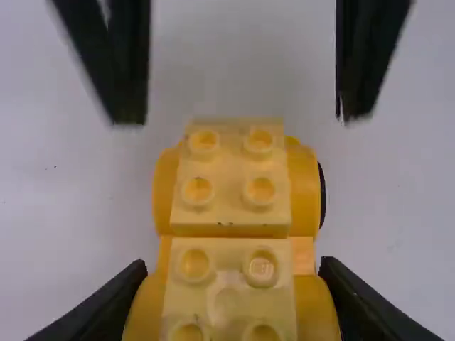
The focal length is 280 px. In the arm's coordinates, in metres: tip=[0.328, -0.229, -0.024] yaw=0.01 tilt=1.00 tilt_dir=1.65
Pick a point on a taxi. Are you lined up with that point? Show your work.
Taxi: pixel (306, 185)
Spot straight below the gripper: (235, 273)
Gap right in the image ~ 0.024 m
Gap up in the image ~ 0.022 m
Image right, in the arm's axes = (cos(yaw), sin(yaw)) = (cos(0.01), sin(0.01)) = (1.000, 0.010)
Image up, in the arm's axes = (-sin(yaw), cos(yaw)) = (-0.010, 1.000)
Move = gap right * image right + gap up * image up = 0.024 * (1.000, 0.010) + 0.022 * (-0.010, 1.000) = (0.024, 0.022) m
New position = tip + move = (0.328, -0.229) + (0.024, 0.022) = (0.352, -0.207) m
Distance to move = sqrt(0.024**2 + 0.022**2) = 0.033 m
Lined up (within 0.02 m)? 0.033 >= 0.02, so no
